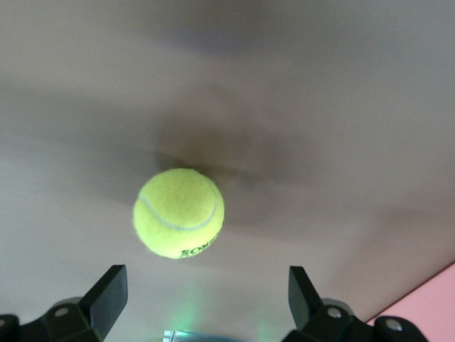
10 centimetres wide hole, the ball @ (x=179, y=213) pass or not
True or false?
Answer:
true
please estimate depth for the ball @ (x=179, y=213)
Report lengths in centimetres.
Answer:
approximately 18.2 centimetres
